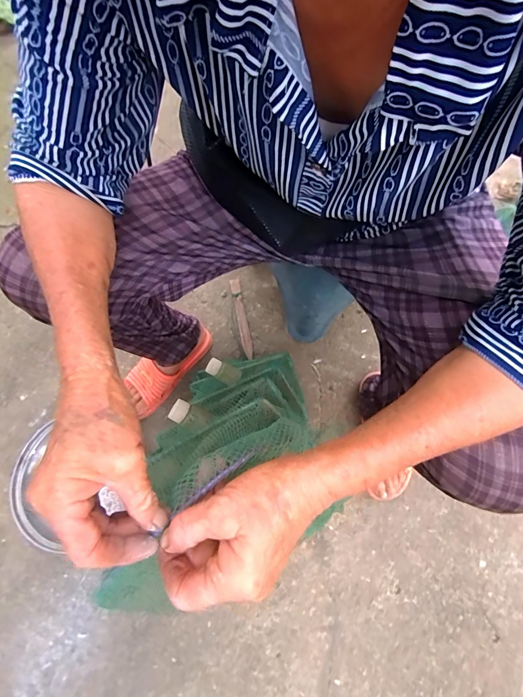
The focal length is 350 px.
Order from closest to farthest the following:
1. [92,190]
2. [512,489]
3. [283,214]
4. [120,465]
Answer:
1. [120,465]
2. [512,489]
3. [92,190]
4. [283,214]

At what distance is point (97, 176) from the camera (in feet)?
0.962

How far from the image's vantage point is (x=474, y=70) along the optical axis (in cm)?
14.9

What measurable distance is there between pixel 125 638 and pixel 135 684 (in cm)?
6.5

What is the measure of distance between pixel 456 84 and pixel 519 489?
0.261 m

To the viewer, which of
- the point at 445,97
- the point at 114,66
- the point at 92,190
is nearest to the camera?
the point at 445,97

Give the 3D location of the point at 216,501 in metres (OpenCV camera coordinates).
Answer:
(-0.027, 0.092, 0.209)

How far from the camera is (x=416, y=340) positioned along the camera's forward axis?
0.334 meters

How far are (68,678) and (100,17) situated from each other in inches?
33.57

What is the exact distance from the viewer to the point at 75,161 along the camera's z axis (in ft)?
0.897

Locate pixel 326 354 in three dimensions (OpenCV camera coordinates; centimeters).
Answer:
(13.4, 1.2, 71.8)

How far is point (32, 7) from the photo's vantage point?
19.6 centimetres

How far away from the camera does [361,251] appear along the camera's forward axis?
39.0 cm

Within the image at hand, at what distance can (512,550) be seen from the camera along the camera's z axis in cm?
60.4

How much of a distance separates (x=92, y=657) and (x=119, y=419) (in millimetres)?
630

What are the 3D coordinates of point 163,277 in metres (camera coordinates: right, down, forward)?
(-0.109, -0.079, 0.386)

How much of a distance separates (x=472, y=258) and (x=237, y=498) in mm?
304

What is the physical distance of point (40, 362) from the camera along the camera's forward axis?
733 millimetres

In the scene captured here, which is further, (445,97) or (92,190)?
(92,190)

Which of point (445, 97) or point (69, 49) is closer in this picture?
point (445, 97)

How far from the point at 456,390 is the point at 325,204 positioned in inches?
7.66

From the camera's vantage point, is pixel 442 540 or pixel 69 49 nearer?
pixel 69 49

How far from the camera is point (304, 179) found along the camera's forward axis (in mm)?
288
